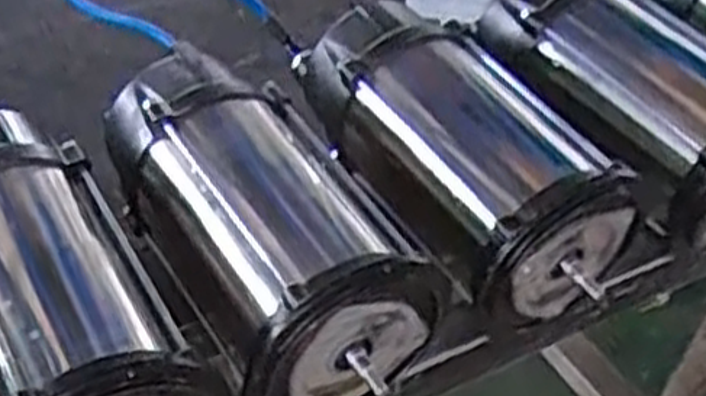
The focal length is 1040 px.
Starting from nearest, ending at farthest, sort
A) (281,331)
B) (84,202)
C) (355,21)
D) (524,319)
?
(281,331), (84,202), (524,319), (355,21)

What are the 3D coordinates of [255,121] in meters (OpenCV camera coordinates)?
(-0.068, -0.054, 0.731)

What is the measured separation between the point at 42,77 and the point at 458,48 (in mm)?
362

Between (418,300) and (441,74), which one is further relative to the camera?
(441,74)

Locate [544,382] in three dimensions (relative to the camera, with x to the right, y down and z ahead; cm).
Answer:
(29.9, 28.9, 166.6)

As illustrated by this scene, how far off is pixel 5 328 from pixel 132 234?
0.114 m

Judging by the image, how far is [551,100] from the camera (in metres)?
0.907

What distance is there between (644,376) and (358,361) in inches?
50.13

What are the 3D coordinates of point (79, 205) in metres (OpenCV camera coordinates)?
(-0.175, 0.005, 0.655)

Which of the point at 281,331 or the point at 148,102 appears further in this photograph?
the point at 148,102

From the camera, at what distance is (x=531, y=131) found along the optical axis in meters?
0.873

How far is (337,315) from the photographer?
1.942ft

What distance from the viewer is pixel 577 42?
33.18 inches

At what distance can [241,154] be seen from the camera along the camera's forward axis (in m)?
0.733

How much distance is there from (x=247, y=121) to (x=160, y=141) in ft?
0.238

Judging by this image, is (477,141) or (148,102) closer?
(148,102)

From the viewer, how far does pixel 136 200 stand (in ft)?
2.349

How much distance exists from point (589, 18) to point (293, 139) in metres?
0.258

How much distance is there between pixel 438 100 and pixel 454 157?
6.1 cm

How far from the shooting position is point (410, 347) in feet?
2.186

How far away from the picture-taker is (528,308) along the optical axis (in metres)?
0.724

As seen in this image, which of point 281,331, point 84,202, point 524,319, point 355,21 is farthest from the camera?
point 355,21

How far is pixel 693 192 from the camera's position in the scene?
0.770 m
